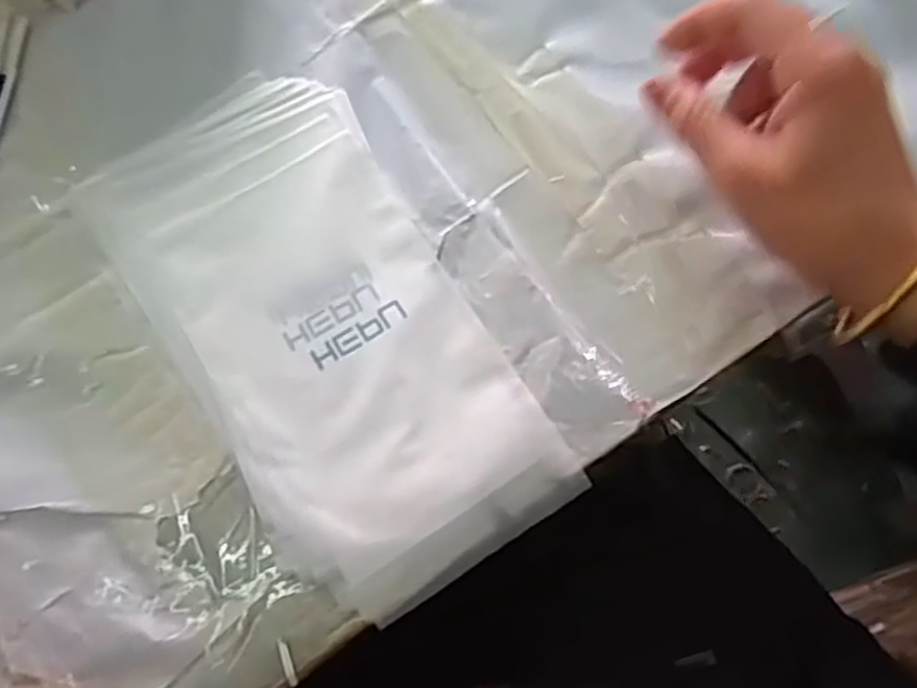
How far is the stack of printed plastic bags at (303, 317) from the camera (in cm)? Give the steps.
Endpoints: (188, 121), (470, 565)
Real size ≈ 24.4 cm
Size in pixels = sqrt((470 - 188)^2 + (565 - 121)^2) = 526 px
Focal length ≈ 800 px
Depth = focal length * real size / size in pixels = 800 * 24.4 / 526 = 37.1 cm
